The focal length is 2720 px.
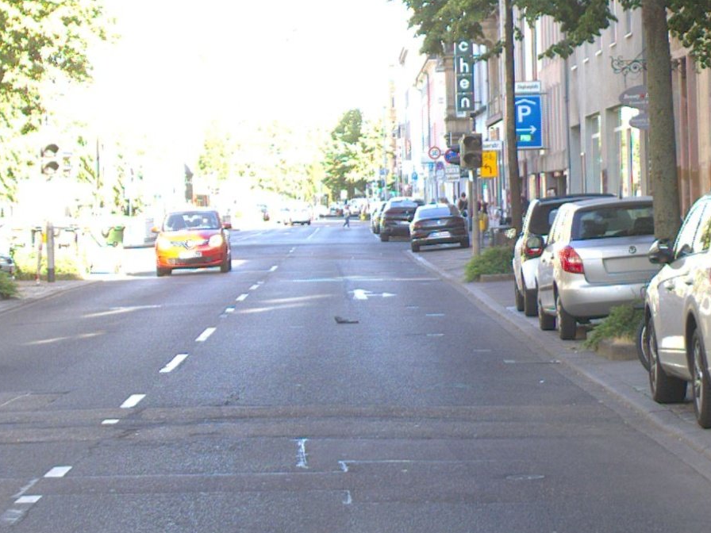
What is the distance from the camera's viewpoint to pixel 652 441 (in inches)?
653

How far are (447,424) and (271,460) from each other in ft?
8.52

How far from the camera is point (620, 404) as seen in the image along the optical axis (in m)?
19.5

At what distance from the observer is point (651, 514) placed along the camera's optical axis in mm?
12817

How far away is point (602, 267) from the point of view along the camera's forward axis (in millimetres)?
29042

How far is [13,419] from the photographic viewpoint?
1901 centimetres

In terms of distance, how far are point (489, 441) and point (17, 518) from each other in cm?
434

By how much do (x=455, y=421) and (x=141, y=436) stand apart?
2.16 metres

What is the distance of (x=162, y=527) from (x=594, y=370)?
11524mm

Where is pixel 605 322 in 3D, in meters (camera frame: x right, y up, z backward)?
(2.84, -0.63, -30.80)

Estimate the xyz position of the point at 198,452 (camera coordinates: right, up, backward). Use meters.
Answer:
(-0.93, -1.10, -16.13)

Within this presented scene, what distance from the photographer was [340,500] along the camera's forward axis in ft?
44.3

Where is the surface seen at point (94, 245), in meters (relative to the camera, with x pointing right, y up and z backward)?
(-5.92, 0.47, -61.66)

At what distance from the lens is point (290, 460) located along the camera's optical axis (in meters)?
15.5

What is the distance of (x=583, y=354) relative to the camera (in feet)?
86.1

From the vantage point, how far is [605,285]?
29.0m

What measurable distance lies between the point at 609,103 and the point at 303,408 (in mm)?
49013
